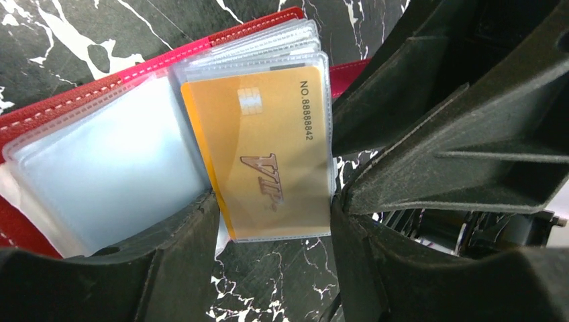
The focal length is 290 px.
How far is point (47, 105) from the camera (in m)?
0.091
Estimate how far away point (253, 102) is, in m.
0.106
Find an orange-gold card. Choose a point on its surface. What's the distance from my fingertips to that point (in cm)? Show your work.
Where the fingertips would meet: at (274, 198), depth ≈ 14.9 cm
Orange-gold card: at (257, 113), depth ≈ 10.9 cm
Ahead = object depth − fingertip depth = 10.9 − 14.9 = -4.0 cm
Right of the fingertips ≈ -0.6 cm
Down from the fingertips ≈ -3.6 cm
Distance = √(ahead² + right² + down²) = √((-4.0)² + (-0.6)² + (-3.6)²) = 5.4 cm
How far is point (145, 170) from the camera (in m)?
0.108
